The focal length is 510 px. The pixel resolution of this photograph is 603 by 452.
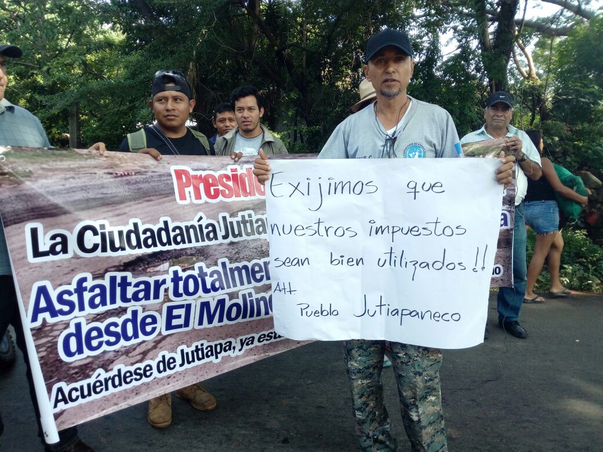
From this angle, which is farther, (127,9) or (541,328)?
(127,9)

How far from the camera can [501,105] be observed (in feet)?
14.4

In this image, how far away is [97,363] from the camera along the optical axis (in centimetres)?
251

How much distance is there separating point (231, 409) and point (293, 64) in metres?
7.20

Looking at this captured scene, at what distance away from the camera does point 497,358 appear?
4.11 metres

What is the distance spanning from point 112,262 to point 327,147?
125cm

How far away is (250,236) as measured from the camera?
307cm

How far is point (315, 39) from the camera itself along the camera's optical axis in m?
9.08

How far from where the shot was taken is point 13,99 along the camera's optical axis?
1391cm

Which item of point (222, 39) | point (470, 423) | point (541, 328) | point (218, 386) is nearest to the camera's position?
point (470, 423)

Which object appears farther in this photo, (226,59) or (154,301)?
(226,59)

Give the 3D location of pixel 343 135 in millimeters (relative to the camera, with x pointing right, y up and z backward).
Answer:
(218, 470, -2643)

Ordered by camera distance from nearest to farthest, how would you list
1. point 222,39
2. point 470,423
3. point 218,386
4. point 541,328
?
point 470,423, point 218,386, point 541,328, point 222,39

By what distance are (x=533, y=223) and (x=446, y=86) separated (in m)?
3.07

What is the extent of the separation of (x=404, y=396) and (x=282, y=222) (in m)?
0.98

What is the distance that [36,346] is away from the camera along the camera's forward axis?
7.68 ft

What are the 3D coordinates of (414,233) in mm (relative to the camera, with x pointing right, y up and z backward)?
(521, -33, -2359)

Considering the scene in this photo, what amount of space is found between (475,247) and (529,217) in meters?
3.70

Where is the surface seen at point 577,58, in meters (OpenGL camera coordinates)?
(5.06, 3.07, -9.37)

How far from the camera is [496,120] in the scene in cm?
443

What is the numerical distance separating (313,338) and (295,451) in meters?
0.75

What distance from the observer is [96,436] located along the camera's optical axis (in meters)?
2.97
